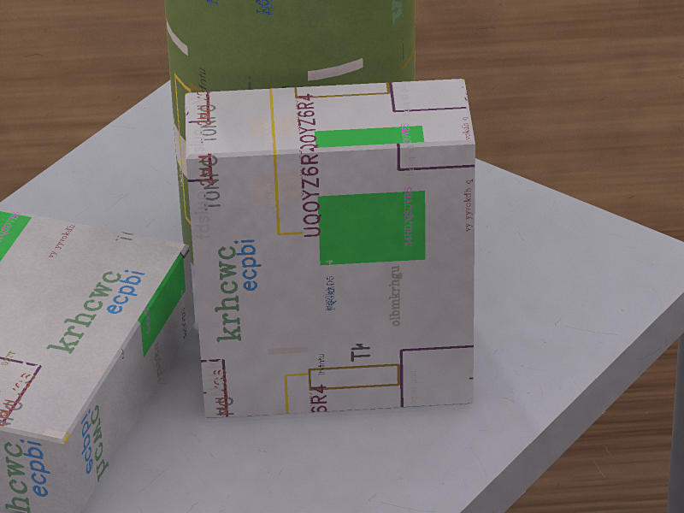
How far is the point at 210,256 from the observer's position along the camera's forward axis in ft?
2.155

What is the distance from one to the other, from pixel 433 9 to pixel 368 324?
0.592m

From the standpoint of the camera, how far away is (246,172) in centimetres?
64.2

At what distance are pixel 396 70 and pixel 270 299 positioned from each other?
0.072m

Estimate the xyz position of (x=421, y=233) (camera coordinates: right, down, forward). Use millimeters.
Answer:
(20, -6, 656)

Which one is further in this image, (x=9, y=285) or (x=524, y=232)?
(x=524, y=232)

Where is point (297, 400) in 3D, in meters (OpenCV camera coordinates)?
(-0.012, 0.037, 0.687)

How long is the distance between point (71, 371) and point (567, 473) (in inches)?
16.72

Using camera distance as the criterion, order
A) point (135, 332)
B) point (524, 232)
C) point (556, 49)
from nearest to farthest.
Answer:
point (135, 332) → point (524, 232) → point (556, 49)

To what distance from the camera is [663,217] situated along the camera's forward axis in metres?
1.334

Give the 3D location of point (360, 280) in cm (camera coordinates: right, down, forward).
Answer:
(0.5, 0.6, 66.4)

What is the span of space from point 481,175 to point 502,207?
1.6cm

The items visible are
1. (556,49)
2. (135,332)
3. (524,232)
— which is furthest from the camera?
(556,49)

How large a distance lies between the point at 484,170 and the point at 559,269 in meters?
0.051

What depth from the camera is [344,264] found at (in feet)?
2.168

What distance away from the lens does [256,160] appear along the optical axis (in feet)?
2.099

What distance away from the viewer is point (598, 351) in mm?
708

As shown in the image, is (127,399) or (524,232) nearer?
(127,399)

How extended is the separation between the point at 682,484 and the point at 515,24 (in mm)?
507

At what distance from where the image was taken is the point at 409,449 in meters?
0.679

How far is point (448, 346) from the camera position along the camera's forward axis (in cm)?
67.9

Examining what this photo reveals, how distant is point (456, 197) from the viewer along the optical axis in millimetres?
650

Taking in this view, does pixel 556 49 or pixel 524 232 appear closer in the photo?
pixel 524 232
